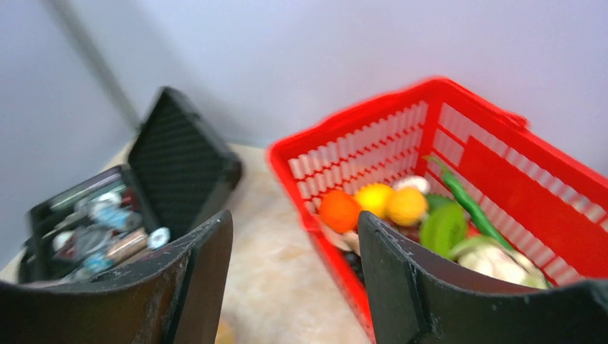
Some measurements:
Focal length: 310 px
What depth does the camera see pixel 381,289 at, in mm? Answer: Maybe 109 mm.
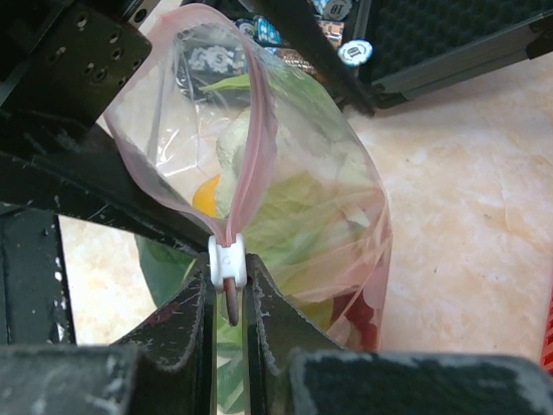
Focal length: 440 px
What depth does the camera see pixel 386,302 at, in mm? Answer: Maybe 428 mm.
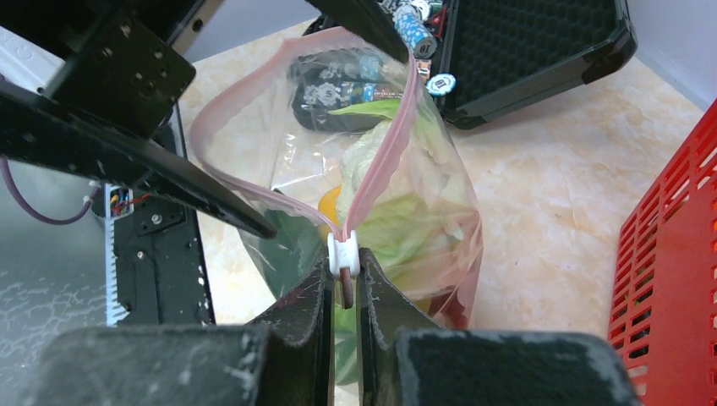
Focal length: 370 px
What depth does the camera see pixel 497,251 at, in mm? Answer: Maybe 440 mm.
